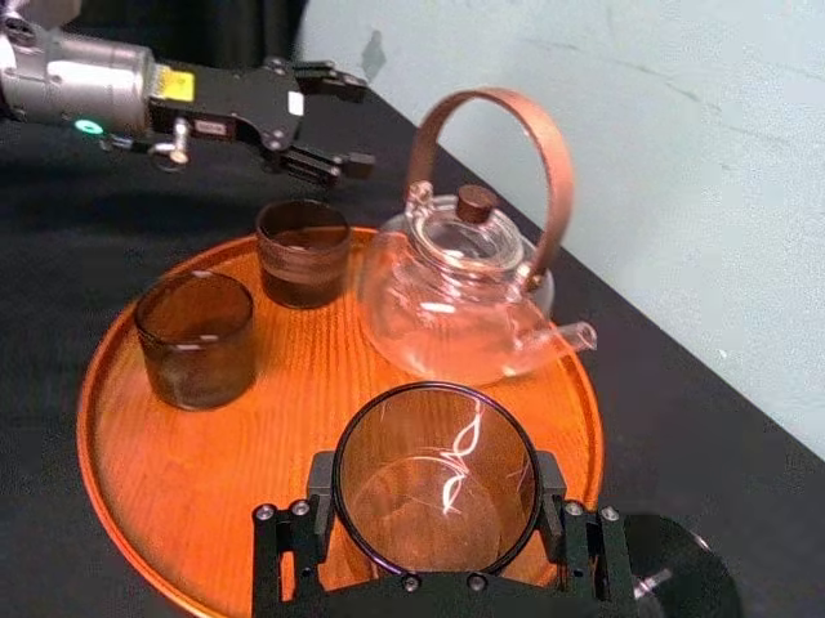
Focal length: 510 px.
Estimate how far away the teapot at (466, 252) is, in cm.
33.1
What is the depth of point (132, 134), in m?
0.339
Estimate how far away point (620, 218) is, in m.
0.483
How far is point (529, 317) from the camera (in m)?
0.333
